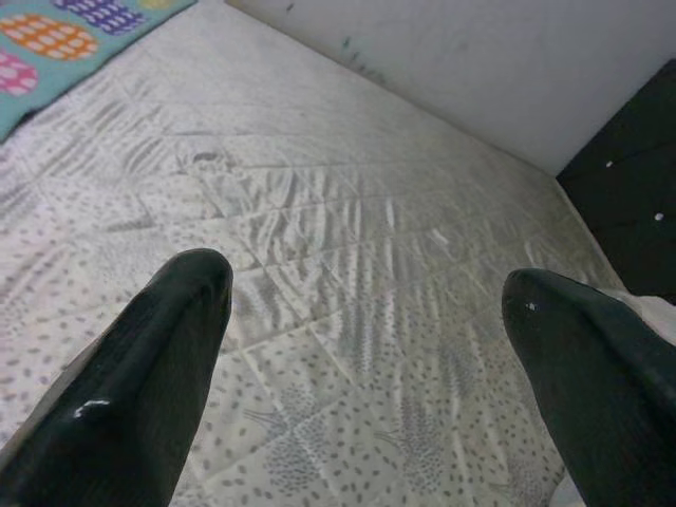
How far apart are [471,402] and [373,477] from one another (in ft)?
0.63

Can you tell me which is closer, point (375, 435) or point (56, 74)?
point (375, 435)

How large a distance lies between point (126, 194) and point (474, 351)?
51.6 cm

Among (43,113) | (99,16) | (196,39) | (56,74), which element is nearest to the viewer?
(43,113)

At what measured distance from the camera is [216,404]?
399 millimetres

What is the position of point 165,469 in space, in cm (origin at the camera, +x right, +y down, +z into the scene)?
(-2.9, 3.5, 7.0)

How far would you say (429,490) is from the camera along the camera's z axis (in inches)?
17.36

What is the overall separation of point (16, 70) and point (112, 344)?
2.295 feet

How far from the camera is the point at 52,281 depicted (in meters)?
0.41

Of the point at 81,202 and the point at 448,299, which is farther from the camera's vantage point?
the point at 448,299

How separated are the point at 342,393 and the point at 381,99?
0.90 meters

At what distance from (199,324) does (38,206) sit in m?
0.48

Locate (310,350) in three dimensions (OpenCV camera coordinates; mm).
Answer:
(-36, 108, 491)

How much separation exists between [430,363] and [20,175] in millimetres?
533

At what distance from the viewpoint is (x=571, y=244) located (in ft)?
3.62

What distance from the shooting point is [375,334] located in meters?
0.56

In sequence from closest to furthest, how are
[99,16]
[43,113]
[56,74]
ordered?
1. [43,113]
2. [56,74]
3. [99,16]

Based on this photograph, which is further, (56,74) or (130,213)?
(56,74)

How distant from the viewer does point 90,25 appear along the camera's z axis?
2.388ft

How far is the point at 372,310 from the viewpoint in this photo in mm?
583

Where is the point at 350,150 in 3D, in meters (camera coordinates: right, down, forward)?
(0.017, -0.212, 0.868)

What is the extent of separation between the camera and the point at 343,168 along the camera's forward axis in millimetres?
809

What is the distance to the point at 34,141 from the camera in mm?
511
